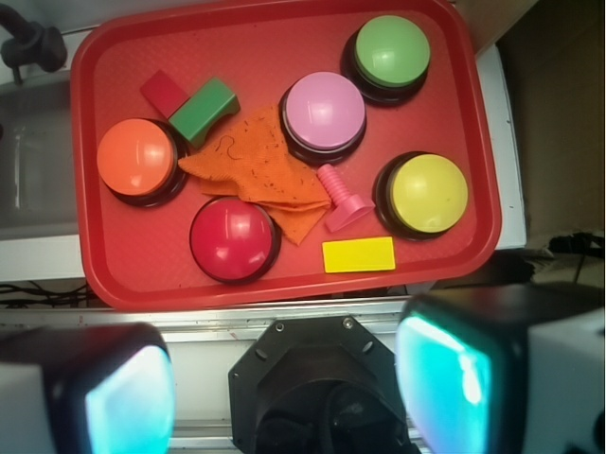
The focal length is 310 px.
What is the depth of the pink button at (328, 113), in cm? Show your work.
Physical size ≈ 7.1 cm
Edges: (296, 82), (353, 138)
Size in pixels = √((353 - 296)² + (138 - 82)²) = 80 px
Distance = focal length · physical size / size in pixels = 310 · 7.1 / 80 = 27.5 cm
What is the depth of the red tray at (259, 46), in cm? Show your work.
Physical size ≈ 40.5 cm
Edges: (76, 170), (485, 123)
Size in pixels = √((485 - 76)² + (170 - 123)²) = 412 px
Distance = focal length · physical size / size in pixels = 310 · 40.5 / 412 = 30.5 cm
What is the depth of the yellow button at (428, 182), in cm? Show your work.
Physical size ≈ 7.0 cm
Edges: (428, 154), (428, 232)
Size in pixels = 232 - 154 = 78 px
Distance = focal length · physical size / size in pixels = 310 · 7.0 / 78 = 27.8 cm
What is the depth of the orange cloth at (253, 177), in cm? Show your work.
Physical size ≈ 12.0 cm
Edges: (226, 133), (294, 243)
Size in pixels = √((294 - 226)² + (243 - 133)²) = 129 px
Distance = focal length · physical size / size in pixels = 310 · 12.0 / 129 = 28.8 cm
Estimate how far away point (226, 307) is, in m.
0.29
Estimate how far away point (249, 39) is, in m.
0.31
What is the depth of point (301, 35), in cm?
31.2
